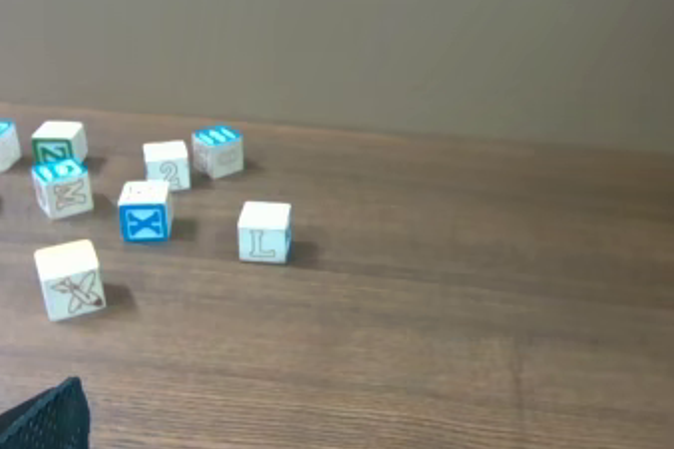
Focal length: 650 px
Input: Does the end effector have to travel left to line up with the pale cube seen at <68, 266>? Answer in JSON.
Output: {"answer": true}
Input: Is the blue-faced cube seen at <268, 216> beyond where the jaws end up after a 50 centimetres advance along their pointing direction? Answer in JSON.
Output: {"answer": false}
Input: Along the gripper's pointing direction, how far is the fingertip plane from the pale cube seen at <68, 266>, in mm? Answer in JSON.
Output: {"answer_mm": 231}
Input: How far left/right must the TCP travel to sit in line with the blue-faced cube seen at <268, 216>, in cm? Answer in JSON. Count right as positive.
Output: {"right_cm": -8.8}
